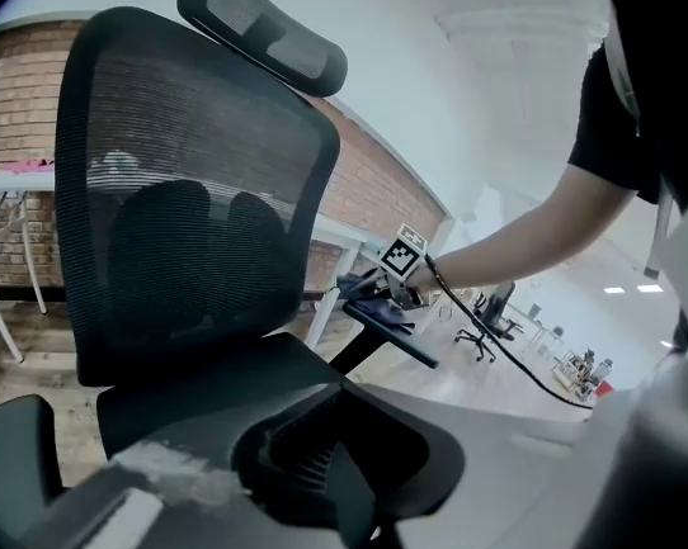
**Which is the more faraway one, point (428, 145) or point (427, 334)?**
Point (427, 334)

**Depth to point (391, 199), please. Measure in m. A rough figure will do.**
Approx. 1.7 m

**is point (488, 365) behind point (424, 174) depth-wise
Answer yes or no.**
Yes

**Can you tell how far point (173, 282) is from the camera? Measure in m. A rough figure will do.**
Approx. 0.2 m

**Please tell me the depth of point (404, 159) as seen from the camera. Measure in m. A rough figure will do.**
Approx. 1.4 m

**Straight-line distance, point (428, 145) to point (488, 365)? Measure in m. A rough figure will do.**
Approx. 2.6 m

